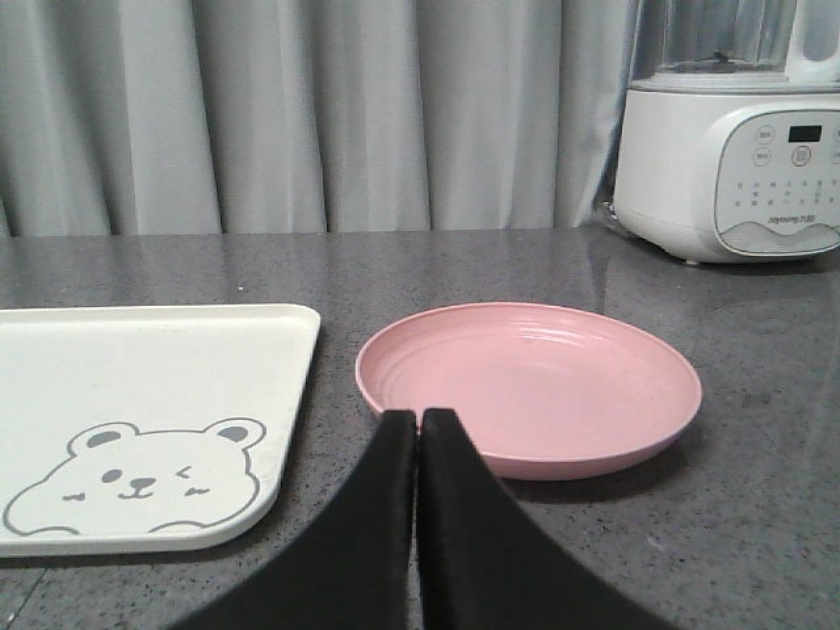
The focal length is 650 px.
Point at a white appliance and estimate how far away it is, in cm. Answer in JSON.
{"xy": [729, 146], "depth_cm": 57.5}
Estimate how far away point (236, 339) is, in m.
0.48
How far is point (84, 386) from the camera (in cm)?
41.5
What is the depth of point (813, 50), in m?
0.61
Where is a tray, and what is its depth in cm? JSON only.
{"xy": [133, 420], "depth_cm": 37.7}
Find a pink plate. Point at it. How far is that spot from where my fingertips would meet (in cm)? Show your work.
Where the fingertips would meet: pixel (419, 456), depth ≈ 12.0 cm
Pink plate: pixel (525, 381), depth ≈ 41.1 cm
Ahead = object depth − fingertip depth = 41.1 − 12.0 = 29.1 cm
Right of the fingertips ≈ 6.7 cm
Down from the fingertips ≈ 2.5 cm
Total distance = √(ahead² + right² + down²) = √(29.1² + 6.7² + 2.5²) = 30.0 cm
